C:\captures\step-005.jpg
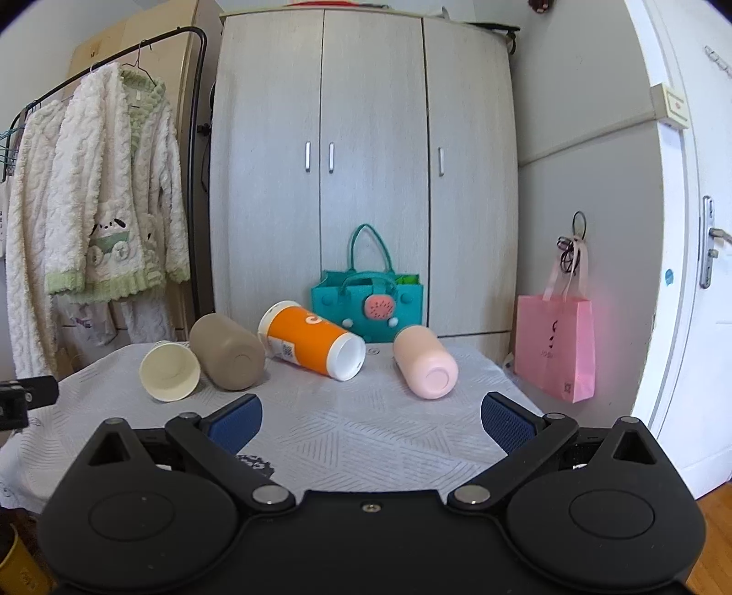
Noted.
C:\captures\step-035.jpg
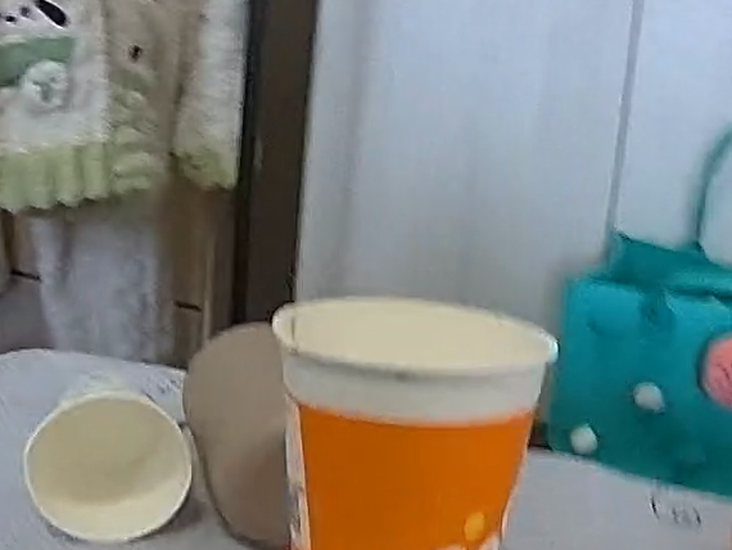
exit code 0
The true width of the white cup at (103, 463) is 3 inches.
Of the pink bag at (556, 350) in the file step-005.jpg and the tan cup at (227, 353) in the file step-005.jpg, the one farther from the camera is the pink bag.
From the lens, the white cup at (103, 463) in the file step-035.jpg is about 16 inches away.
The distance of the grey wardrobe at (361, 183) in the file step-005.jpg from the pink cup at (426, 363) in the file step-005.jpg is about 30 inches.
